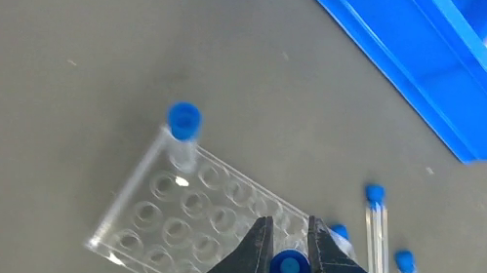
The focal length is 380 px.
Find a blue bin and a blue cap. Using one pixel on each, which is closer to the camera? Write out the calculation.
Blue bin: at (422, 34), depth ≈ 23.3 cm
Blue cap: at (182, 117), depth ≈ 15.1 cm
Depths: 15.1 < 23.3
Answer: blue cap
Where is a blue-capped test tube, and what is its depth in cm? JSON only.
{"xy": [376, 208], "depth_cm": 27.9}
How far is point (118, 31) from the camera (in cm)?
22.6
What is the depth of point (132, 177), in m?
0.228
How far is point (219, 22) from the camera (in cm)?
24.6
